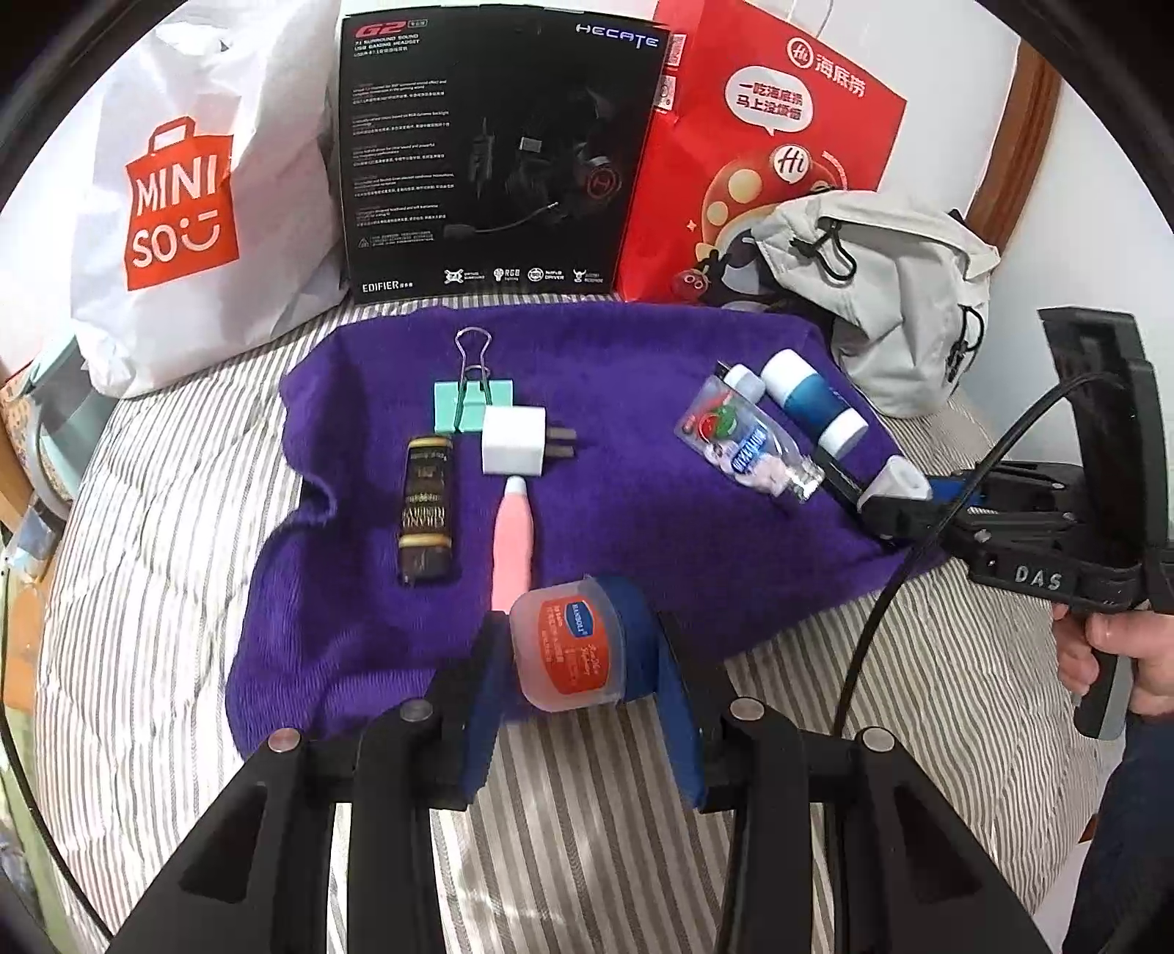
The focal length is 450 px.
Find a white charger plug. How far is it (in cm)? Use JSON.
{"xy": [513, 439], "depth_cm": 19.7}
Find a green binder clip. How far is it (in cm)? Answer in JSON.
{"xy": [469, 400], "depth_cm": 22.2}
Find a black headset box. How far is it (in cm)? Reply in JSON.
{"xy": [491, 147], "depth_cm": 22.2}
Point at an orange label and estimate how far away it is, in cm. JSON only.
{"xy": [573, 646], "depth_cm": 10.4}
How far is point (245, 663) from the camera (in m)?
0.112
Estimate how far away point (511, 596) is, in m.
0.170
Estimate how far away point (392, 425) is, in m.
0.224
